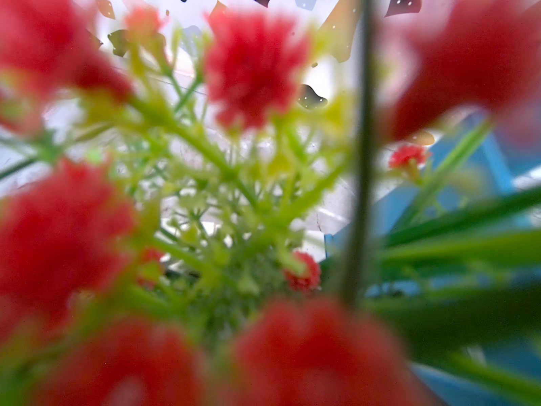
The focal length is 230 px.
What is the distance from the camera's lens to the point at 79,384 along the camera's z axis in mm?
51

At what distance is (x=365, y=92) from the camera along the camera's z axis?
84 millimetres

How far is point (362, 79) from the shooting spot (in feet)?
0.302

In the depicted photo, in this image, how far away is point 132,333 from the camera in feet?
0.193

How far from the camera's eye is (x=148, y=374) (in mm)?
53

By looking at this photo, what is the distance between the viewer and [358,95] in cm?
8.4

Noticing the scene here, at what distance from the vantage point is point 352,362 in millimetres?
54

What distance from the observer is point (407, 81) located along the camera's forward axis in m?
0.070

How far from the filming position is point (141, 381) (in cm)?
5.2
